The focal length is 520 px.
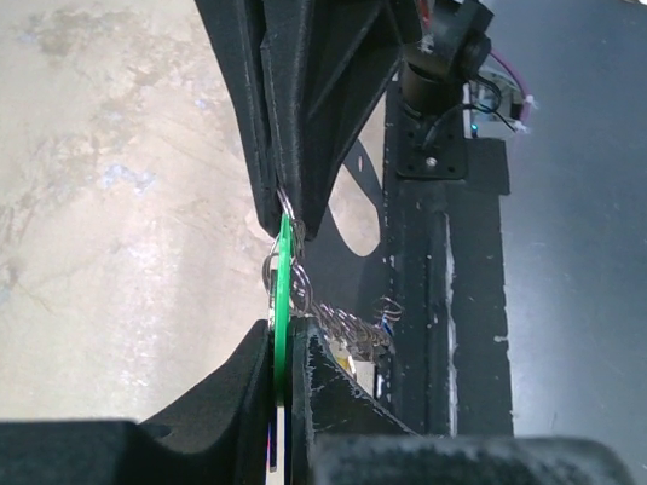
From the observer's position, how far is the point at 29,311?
19.07 inches

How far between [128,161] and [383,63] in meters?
0.436

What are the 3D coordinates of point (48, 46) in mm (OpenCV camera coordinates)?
(-339, -241, 629)

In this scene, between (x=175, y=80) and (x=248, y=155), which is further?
(x=175, y=80)

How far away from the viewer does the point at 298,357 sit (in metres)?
0.111

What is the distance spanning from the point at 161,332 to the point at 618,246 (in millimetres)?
432

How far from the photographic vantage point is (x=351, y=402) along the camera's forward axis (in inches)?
3.42

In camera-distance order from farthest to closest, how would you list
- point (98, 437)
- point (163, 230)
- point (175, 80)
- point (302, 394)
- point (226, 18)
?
point (175, 80), point (163, 230), point (226, 18), point (302, 394), point (98, 437)

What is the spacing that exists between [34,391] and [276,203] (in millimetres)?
402

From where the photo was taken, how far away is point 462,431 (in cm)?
42.6

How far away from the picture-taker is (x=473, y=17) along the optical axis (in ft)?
1.396

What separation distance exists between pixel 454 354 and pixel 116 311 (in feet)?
1.013

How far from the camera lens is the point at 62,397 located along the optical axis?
0.451m

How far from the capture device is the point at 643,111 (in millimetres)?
555

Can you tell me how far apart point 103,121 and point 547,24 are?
52.5 centimetres

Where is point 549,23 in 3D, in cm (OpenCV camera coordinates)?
(26.6, -25.8, 61.4)

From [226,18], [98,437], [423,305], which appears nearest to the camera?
[98,437]

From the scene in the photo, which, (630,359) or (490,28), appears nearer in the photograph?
(630,359)

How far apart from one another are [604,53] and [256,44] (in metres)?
0.577

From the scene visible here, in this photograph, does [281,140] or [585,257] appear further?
[585,257]

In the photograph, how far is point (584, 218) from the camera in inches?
19.82

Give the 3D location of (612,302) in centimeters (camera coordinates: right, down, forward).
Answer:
(25.8, 5.4, 46.8)

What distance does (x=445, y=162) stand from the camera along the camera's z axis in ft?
1.742
